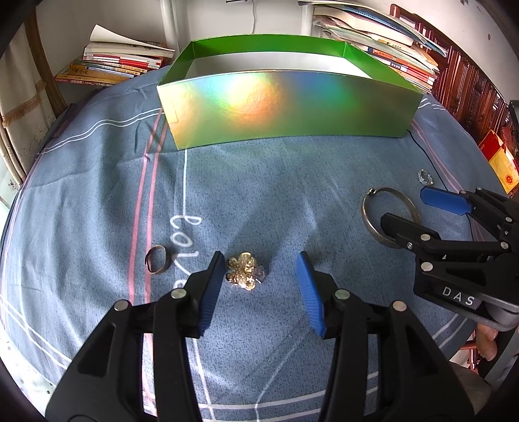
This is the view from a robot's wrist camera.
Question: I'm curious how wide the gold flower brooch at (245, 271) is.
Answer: 2.2 centimeters

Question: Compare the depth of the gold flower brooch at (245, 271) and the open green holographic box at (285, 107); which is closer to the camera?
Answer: the gold flower brooch

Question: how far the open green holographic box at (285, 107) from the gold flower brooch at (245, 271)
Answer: 13.6 centimeters

